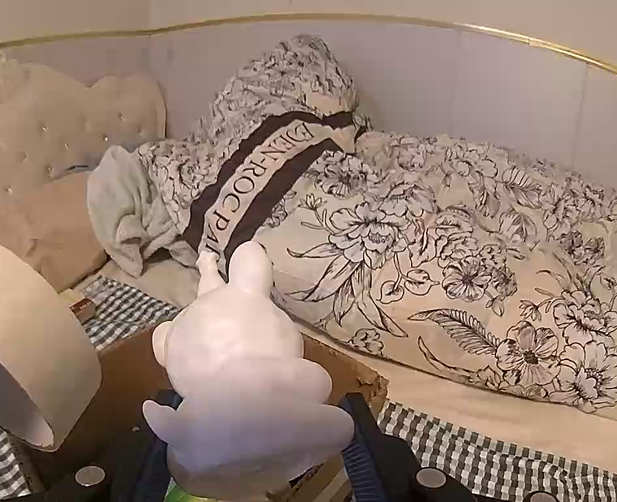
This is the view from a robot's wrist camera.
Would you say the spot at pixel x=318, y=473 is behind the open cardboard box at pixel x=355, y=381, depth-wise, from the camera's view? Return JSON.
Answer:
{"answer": false}
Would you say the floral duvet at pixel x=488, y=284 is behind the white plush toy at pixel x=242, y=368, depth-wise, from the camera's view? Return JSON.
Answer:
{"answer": true}
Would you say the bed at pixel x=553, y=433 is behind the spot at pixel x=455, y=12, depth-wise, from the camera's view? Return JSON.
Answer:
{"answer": false}
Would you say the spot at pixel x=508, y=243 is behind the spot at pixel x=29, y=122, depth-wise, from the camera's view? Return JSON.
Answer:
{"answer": false}
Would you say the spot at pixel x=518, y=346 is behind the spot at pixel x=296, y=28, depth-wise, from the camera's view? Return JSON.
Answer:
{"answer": false}
